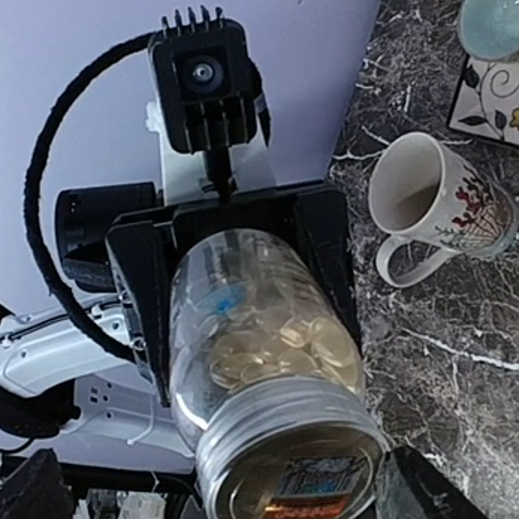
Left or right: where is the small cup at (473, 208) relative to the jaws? right
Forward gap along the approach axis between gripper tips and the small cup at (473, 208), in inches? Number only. 12.2
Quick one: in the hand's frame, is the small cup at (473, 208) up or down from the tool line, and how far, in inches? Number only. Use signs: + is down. 3.2
